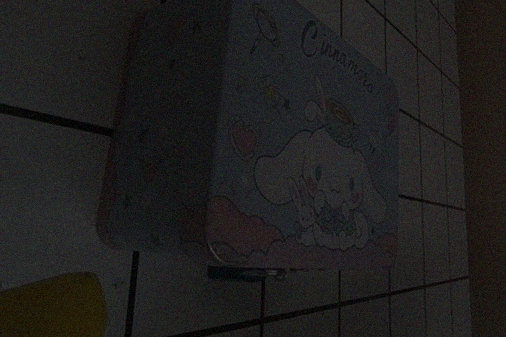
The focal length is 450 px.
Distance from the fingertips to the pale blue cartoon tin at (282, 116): 4.7 inches.
